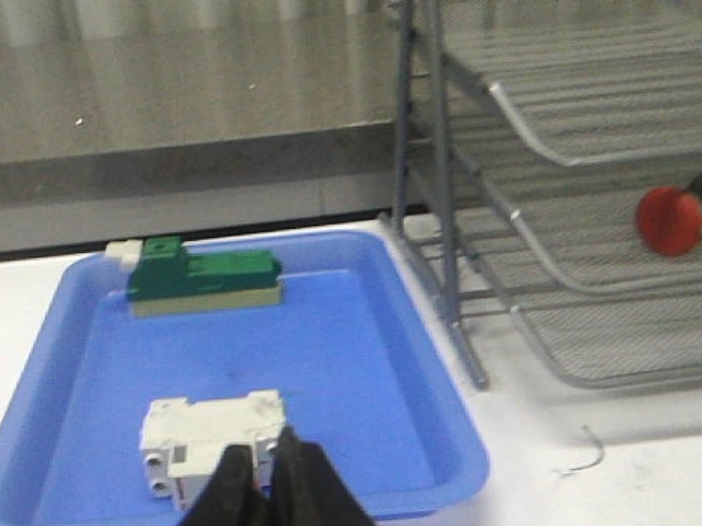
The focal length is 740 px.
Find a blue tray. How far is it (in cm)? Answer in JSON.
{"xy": [345, 350], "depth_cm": 51.0}
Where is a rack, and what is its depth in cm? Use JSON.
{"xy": [547, 116], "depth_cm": 42.8}
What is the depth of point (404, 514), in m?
0.352
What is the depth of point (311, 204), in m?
0.708
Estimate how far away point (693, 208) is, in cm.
38.7
